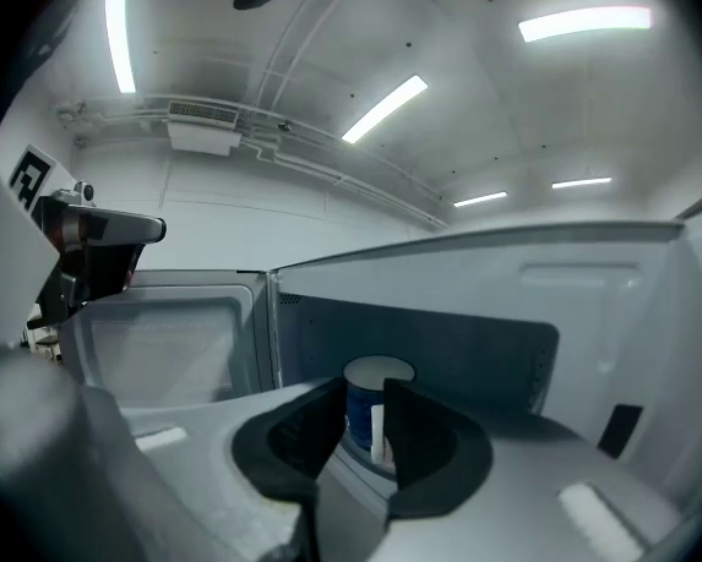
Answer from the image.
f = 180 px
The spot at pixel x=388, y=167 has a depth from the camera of 12.9 feet.
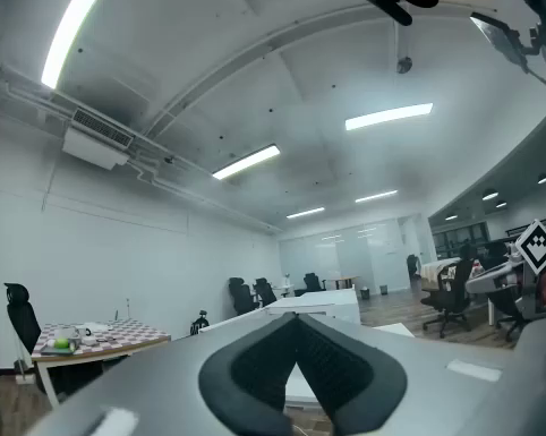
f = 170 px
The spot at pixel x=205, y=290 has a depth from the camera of 12.0 feet.
